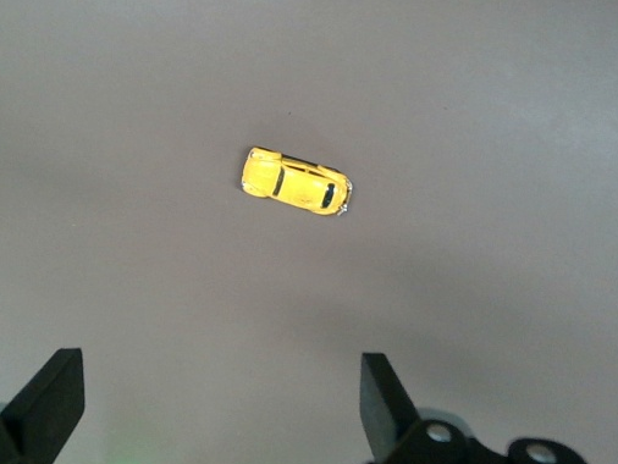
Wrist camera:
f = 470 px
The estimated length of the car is 111 millimeters.
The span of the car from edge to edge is 44 millimeters.
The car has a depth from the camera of 455 millimeters.
